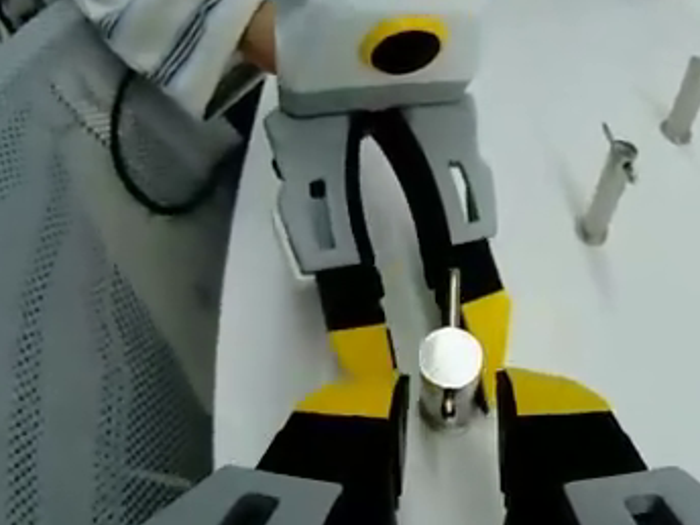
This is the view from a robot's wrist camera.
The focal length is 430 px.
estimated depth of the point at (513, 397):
0.098 m
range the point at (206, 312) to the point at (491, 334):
0.168 m
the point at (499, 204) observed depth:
0.233 m
